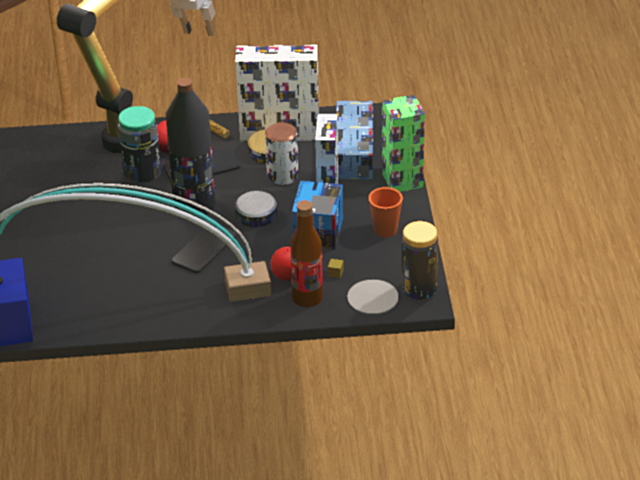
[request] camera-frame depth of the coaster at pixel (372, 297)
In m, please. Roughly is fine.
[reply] 3.5
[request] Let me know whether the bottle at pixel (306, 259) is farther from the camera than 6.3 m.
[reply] nope
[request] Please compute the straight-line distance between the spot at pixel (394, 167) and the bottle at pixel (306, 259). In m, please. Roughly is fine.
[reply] 0.4
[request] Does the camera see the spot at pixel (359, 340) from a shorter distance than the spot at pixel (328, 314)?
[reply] nope
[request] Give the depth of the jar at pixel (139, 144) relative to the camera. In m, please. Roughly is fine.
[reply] 3.8
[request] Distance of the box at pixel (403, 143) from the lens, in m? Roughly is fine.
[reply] 3.7
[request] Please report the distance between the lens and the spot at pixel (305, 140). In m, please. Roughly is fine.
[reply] 3.9
